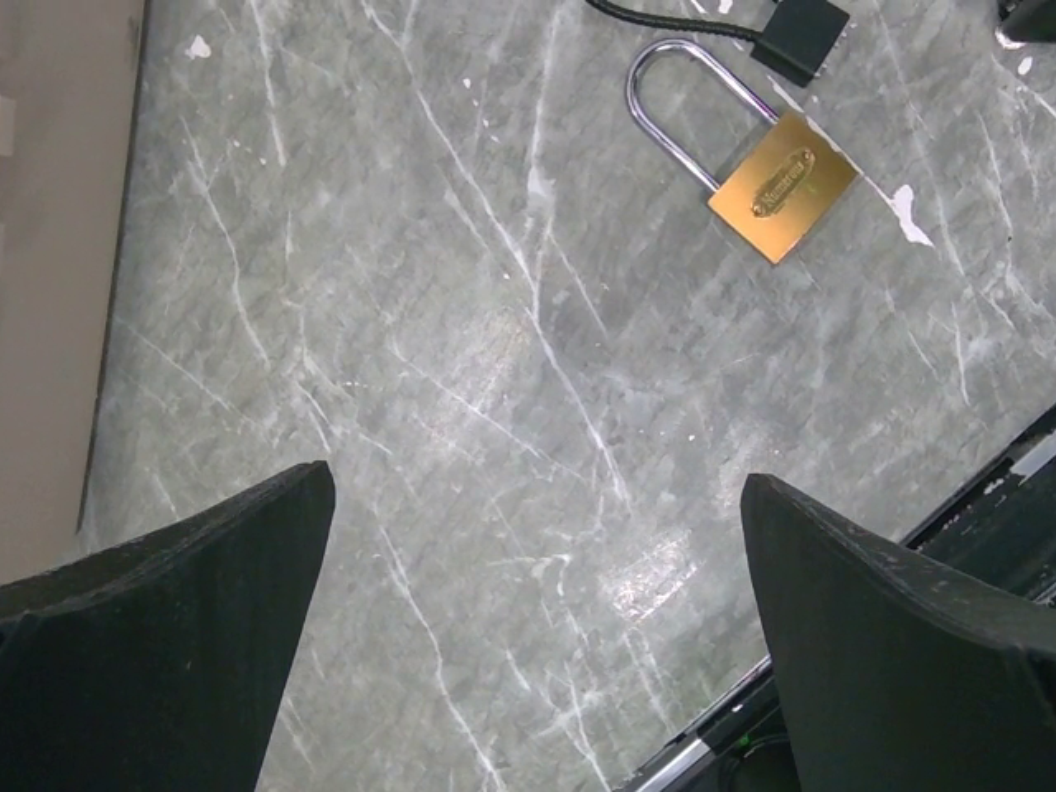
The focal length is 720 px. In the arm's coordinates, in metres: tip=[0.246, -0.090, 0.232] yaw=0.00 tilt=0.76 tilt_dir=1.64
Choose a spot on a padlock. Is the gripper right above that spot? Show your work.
Padlock: at (787, 182)
Where the gripper would land: (584, 378)
Gap right in the picture ~ 0.094 m
Gap up in the picture ~ 0.096 m
Picture right, in the arm's axes = (cos(yaw), sin(yaw)) = (cos(0.00), sin(0.00)) = (1.000, 0.000)
Picture up, in the arm's axes = (-sin(yaw), cos(yaw)) = (0.000, 1.000)
Move = gap right * picture right + gap up * picture up = 0.094 * (1.000, 0.000) + 0.096 * (0.000, 1.000) = (0.094, 0.096) m
Target = tip + move = (0.246, -0.090) + (0.094, 0.096) = (0.340, 0.006) m
Distance to move = sqrt(0.094**2 + 0.096**2) = 0.134 m
Lined up (within 0.02 m)? 0.134 >= 0.02, so no
